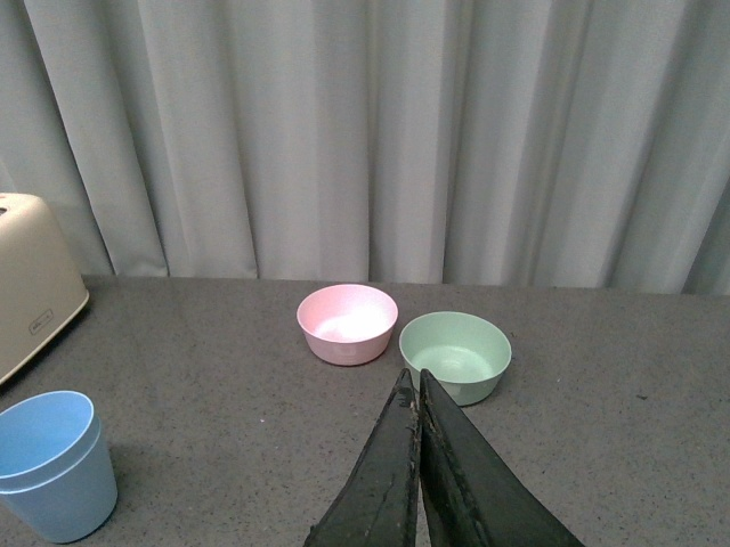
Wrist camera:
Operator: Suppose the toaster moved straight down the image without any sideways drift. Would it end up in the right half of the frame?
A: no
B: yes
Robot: A
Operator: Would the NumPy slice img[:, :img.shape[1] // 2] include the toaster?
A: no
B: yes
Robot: B
